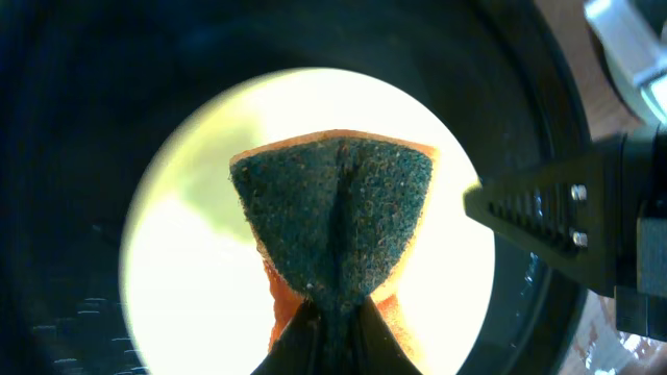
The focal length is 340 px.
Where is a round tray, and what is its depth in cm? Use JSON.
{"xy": [117, 64], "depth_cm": 15.5}
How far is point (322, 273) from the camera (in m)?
0.09
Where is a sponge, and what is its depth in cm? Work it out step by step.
Pixel: (331, 185)
Endpoints: (270, 265), (424, 202)
Apparent span = sqrt((424 - 270)^2 + (265 - 202)^2) = 166 px
True span ≈ 4.5 cm
Distance = focal length * true span / apparent span = 340 * 4.5 / 166 = 9.2 cm
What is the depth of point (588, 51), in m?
0.27
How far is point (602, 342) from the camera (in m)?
0.26
